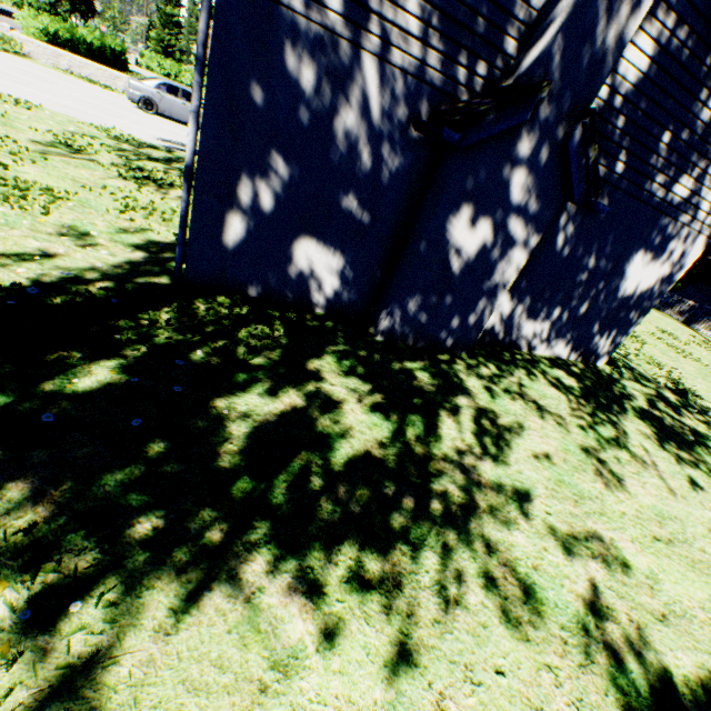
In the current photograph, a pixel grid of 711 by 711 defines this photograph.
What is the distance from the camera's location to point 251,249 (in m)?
5.24

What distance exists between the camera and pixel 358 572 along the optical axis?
2.76m

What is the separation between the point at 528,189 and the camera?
5211 mm

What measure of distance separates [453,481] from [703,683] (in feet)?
8.23

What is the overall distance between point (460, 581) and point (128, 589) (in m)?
2.47

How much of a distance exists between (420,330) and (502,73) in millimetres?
3750

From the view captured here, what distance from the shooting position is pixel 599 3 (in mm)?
4066

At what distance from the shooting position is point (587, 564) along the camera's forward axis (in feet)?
12.0

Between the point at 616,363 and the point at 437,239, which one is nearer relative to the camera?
the point at 437,239

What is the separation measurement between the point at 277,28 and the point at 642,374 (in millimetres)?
11859

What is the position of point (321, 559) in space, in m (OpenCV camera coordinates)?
(-0.26, 1.57, 2.74)

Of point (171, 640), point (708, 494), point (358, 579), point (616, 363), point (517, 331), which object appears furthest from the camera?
point (616, 363)

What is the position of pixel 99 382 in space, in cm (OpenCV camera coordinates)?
(-242, 26, 335)

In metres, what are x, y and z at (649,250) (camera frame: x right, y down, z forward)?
(6.17, -2.20, 7.46)

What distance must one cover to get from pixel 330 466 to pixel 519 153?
4.77 meters

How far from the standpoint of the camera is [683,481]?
19.2 ft

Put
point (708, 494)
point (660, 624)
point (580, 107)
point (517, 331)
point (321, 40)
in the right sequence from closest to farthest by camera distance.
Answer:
point (660, 624) → point (321, 40) → point (580, 107) → point (708, 494) → point (517, 331)

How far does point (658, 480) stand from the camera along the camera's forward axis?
18.3 feet

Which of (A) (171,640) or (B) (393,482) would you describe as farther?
(B) (393,482)

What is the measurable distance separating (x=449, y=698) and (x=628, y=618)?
7.11ft

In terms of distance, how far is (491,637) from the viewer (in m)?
2.72

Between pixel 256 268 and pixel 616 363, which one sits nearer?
pixel 256 268

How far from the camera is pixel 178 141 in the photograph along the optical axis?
45.9ft
